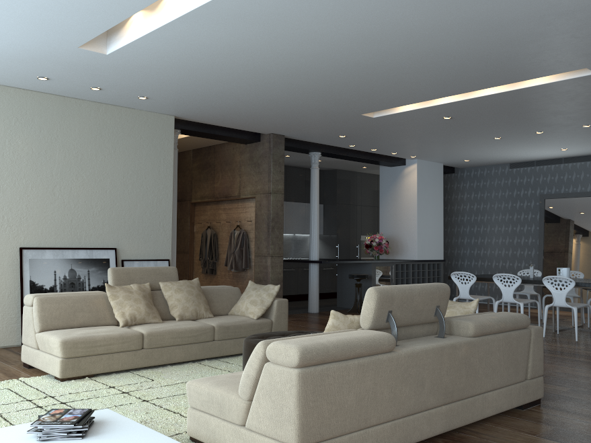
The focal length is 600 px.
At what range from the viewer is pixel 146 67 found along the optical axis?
20.0 feet

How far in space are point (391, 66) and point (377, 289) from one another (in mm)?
3131

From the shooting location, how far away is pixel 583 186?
37.5ft

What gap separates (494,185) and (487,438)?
9867 millimetres

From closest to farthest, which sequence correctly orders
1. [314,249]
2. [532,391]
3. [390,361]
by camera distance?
[390,361], [532,391], [314,249]

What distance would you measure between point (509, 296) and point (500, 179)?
4.95 metres

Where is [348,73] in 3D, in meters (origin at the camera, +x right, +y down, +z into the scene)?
(0.56, -1.55, 6.22)

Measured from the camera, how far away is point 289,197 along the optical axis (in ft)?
43.9

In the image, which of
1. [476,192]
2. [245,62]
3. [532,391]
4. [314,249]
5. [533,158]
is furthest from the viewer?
[476,192]

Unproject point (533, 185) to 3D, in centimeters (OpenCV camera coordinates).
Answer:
(489, -75, 1219)

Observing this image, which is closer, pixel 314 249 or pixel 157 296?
pixel 157 296

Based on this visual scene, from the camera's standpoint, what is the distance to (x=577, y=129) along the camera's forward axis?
8.96 metres

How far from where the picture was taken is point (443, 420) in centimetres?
366

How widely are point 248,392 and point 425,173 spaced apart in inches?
387

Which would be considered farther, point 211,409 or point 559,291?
point 559,291

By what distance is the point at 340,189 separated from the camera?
45.6 feet

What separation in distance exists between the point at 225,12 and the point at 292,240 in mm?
9521

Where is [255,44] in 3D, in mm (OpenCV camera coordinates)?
(-357, -1598, 5345)

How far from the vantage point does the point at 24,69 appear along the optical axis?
6225 millimetres

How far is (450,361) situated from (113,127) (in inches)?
222

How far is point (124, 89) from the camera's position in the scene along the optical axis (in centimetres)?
696

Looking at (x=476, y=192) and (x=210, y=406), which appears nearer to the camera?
(x=210, y=406)

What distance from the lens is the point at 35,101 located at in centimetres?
710
